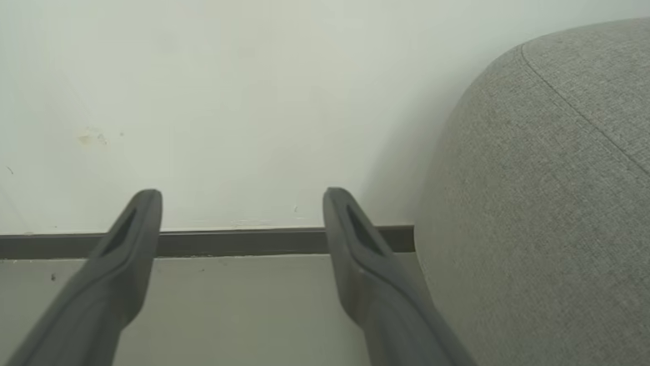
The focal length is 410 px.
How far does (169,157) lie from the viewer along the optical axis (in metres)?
0.47

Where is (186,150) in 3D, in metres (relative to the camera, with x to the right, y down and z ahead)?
(-0.161, -0.039, 0.469)

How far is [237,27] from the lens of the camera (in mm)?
387

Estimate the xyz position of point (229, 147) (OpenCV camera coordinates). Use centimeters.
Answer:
(-10.9, -4.2, 46.8)

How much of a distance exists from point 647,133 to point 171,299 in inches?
19.59

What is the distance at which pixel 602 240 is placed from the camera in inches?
8.24

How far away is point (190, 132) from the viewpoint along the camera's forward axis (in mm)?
455

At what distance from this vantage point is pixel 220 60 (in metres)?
0.41

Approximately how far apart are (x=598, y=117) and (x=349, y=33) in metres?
0.22

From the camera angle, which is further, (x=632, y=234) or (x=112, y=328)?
(x=632, y=234)

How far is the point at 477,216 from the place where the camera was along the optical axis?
1.033 feet

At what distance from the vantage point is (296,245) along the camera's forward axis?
1.849 feet

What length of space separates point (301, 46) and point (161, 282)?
1.182ft

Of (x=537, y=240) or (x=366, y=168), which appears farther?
(x=366, y=168)

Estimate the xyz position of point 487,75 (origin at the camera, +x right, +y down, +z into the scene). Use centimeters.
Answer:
(12.7, -8.5, 35.1)

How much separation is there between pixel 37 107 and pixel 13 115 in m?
0.04

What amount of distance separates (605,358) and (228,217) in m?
0.42

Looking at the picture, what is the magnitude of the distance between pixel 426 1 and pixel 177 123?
0.902 ft

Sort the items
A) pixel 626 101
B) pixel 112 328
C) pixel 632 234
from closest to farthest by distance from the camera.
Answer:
1. pixel 112 328
2. pixel 632 234
3. pixel 626 101

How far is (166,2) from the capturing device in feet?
1.21

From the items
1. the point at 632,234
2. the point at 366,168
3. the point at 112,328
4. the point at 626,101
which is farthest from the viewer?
the point at 366,168

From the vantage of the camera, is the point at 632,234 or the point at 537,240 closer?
the point at 632,234

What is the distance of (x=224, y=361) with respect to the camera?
46.3 centimetres
